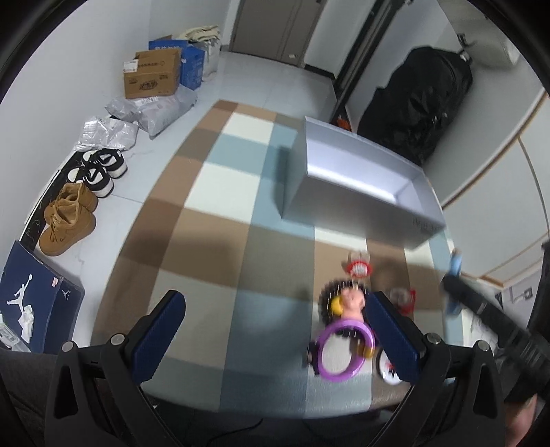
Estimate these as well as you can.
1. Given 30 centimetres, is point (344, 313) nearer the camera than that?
Yes
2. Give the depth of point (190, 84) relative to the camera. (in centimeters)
94.2 centimetres
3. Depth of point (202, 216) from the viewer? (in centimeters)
18.0 centimetres
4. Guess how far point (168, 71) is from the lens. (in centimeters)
64.3 centimetres
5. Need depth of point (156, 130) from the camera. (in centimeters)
74.1 centimetres
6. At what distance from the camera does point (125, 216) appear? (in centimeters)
57.5 centimetres
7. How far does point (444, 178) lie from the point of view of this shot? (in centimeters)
40.0 centimetres
